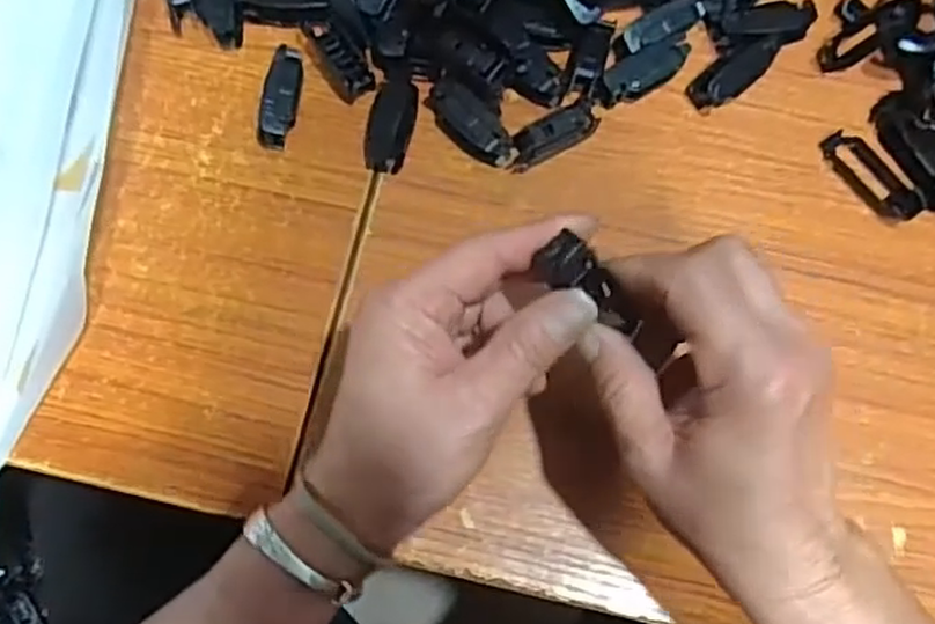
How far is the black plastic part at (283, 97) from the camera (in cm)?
41.5
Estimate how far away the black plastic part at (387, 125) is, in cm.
41.5
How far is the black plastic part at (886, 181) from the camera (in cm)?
41.2
